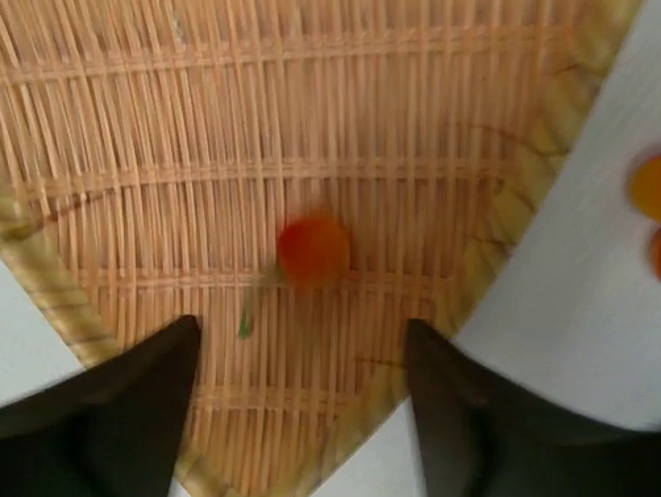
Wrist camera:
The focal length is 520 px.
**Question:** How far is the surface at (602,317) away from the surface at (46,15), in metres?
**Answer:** 0.217

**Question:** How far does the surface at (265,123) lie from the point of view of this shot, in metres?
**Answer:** 0.171

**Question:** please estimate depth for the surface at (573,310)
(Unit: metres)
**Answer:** 0.193

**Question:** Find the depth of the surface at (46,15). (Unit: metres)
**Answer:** 0.162

